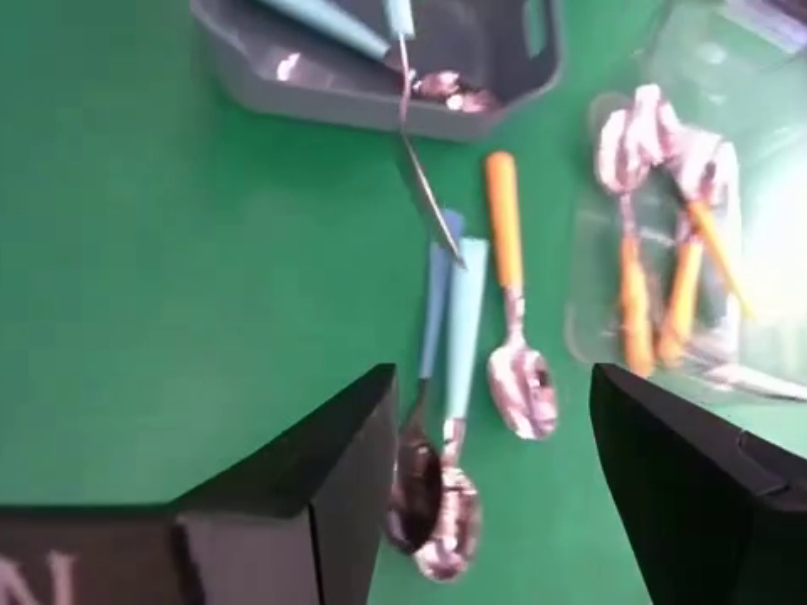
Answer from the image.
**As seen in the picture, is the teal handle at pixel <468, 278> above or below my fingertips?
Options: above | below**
above

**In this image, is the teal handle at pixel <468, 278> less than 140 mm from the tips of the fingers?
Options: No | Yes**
No

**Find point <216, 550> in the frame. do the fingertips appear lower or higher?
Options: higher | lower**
higher

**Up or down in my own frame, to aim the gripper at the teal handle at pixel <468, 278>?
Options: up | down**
down

